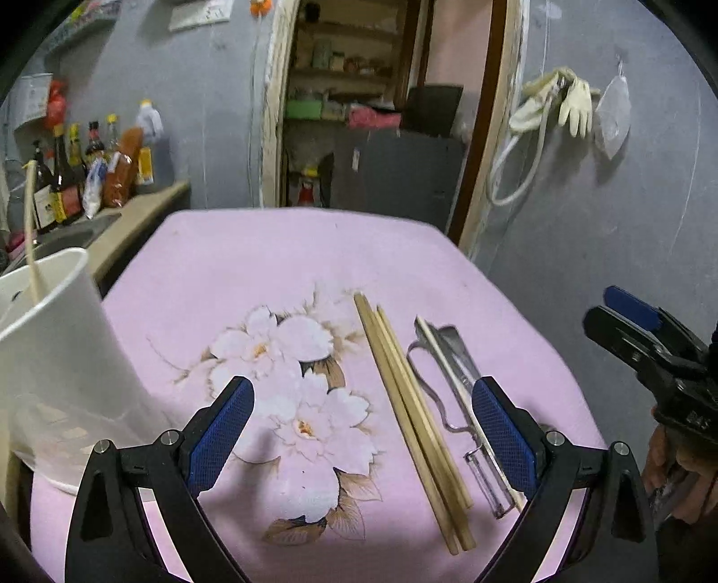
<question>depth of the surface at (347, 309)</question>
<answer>Around 0.254 meters.</answer>
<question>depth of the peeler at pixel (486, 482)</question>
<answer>Around 0.135 meters.</answer>
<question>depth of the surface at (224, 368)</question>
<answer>Around 0.181 meters.</answer>
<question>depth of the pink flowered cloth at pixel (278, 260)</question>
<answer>Around 0.300 meters.</answer>
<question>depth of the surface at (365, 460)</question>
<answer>Around 0.146 meters.</answer>
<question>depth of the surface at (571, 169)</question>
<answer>Around 0.570 meters.</answer>
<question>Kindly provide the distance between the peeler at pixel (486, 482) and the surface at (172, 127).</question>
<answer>Around 0.878 meters.</answer>
